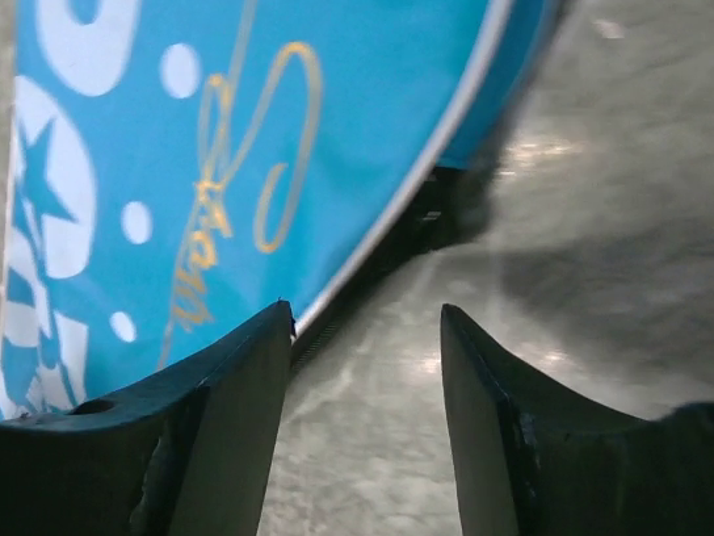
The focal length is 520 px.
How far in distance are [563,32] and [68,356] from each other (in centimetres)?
28.1

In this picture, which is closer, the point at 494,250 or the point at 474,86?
the point at 474,86

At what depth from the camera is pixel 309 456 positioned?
9.10 inches

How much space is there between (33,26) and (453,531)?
277mm

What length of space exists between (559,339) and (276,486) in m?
0.163

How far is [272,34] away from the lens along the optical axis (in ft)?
0.519

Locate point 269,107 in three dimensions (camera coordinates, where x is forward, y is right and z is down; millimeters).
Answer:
(165, -28, -52)

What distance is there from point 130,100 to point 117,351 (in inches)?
4.75

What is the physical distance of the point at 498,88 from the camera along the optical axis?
133mm

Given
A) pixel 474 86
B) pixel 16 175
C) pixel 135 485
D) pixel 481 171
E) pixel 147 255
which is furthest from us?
pixel 16 175

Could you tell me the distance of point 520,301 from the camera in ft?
0.510

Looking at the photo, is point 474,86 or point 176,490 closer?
point 176,490

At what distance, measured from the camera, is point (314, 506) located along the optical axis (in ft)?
0.779

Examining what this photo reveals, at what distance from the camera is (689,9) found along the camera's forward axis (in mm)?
114

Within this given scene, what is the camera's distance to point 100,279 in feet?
0.810

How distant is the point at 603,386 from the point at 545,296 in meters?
0.031

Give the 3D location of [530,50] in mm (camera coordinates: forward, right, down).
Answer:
(132, 46, -57)

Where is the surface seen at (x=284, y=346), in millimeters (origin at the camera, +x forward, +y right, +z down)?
(141, -19, 21)

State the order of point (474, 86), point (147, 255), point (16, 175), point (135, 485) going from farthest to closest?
point (16, 175)
point (147, 255)
point (474, 86)
point (135, 485)

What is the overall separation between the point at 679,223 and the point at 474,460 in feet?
0.269

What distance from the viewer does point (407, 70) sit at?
0.134 metres

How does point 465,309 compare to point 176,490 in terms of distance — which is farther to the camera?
point 465,309

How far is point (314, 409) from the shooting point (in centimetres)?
22.2
